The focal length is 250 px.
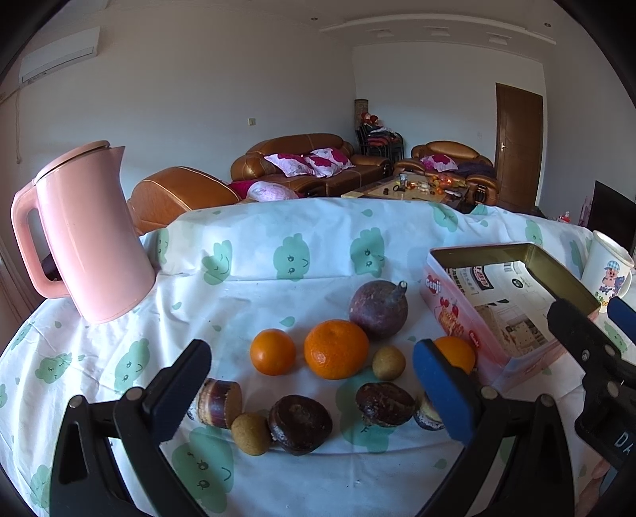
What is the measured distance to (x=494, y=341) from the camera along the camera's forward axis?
124 mm

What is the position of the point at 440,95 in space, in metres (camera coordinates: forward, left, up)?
(2.823, -2.161, 2.952)

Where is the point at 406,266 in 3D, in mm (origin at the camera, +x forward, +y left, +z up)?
(276, -114, 6)

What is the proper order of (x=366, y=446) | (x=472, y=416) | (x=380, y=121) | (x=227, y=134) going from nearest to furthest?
(x=472, y=416) → (x=366, y=446) → (x=227, y=134) → (x=380, y=121)

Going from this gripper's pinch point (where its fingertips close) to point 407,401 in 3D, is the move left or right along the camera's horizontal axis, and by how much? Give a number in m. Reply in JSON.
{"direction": "right", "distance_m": 0.056}

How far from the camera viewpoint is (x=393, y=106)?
3.408 meters

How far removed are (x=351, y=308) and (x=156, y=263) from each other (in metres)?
0.303

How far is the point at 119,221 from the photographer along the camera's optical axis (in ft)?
0.758

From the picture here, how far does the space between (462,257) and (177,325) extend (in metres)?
0.314

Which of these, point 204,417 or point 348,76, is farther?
point 348,76

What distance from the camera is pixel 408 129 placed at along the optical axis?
347.5cm

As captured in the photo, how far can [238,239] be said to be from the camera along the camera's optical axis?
0.297m

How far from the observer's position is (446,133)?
3.111 metres

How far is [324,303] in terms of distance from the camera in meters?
0.230

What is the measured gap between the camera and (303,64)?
254.2cm

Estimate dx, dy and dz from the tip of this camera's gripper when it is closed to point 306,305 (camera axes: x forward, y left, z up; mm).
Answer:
(100, 4, 3)

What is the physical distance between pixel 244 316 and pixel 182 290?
0.291 feet

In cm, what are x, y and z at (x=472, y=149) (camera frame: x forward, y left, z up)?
(281.0, -252.4, 191.3)

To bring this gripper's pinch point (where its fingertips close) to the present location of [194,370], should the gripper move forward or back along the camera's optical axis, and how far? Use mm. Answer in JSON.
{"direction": "back", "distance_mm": 48}

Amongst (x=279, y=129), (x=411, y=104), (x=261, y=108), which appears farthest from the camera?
(x=411, y=104)

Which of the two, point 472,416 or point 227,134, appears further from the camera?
point 227,134

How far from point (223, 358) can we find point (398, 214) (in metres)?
0.252

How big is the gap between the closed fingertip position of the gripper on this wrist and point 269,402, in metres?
0.068

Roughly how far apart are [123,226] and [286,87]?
3.289m

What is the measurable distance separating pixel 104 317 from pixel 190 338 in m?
0.155

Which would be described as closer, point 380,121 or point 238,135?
point 238,135

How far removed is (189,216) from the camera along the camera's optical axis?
322 millimetres
